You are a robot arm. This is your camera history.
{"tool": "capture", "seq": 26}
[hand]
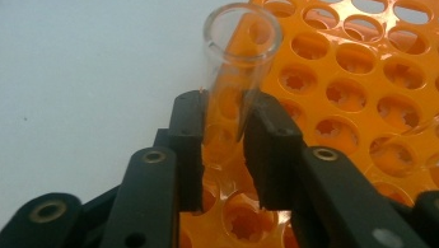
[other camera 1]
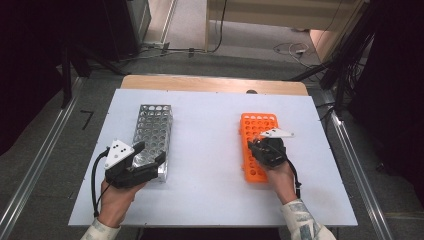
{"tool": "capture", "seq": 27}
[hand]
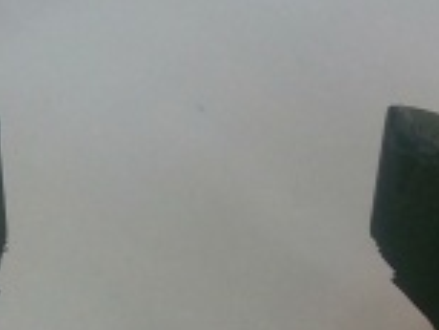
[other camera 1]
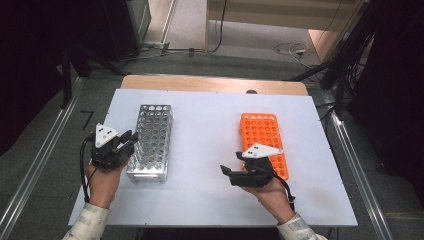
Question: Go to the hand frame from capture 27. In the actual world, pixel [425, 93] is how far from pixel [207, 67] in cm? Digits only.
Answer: 8

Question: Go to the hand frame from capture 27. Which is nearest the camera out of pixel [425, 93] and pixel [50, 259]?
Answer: pixel [50, 259]

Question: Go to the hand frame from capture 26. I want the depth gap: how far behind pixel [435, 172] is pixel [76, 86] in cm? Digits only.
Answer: 7

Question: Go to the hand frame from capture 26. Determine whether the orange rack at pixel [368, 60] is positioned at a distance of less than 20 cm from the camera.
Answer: Yep.

